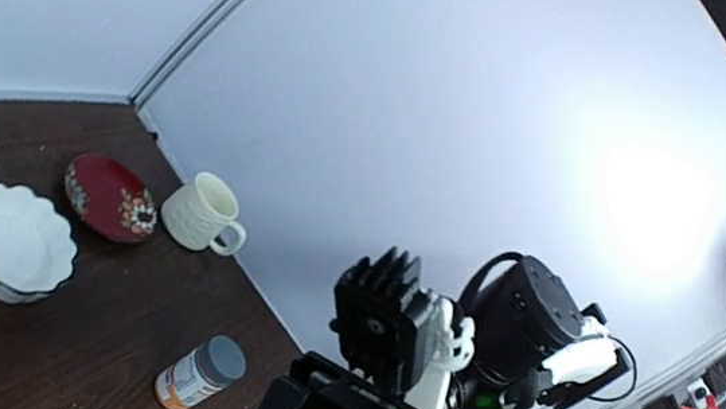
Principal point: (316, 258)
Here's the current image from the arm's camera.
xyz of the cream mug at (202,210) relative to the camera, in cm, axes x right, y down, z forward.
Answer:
(-17.1, -7.0, 65.5)
